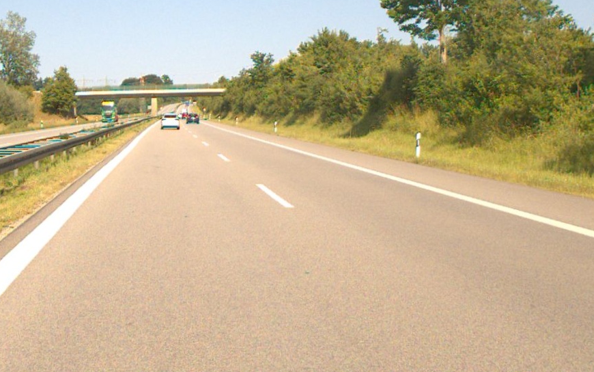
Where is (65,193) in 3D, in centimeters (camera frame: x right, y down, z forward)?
(-439, 14, 2066)

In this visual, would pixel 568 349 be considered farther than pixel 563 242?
No

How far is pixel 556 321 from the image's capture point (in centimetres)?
851

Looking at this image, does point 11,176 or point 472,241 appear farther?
point 11,176

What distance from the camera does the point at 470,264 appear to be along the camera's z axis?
1169 cm

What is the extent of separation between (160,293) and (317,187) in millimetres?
13800

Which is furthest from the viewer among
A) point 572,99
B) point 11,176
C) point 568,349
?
point 572,99

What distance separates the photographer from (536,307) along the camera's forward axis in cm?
928

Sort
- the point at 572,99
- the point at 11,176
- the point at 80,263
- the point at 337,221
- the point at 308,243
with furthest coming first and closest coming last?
the point at 572,99, the point at 11,176, the point at 337,221, the point at 308,243, the point at 80,263

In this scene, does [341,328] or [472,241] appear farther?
[472,241]

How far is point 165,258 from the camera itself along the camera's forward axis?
1174 centimetres

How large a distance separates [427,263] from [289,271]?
5.55ft

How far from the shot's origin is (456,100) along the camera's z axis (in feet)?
164

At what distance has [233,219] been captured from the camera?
52.9 ft

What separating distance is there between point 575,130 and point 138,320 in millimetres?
28414

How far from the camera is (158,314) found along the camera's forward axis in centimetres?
841

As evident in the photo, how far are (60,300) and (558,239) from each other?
24.2ft

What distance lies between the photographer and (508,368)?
6.96 m

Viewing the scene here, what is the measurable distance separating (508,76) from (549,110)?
7.33 metres

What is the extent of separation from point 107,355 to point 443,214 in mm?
11036

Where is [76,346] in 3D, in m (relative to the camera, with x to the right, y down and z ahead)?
(-1.46, 1.01, 7.30)

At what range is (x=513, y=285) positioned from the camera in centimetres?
1020

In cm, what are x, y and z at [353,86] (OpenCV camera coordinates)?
(386, -654, 7664)
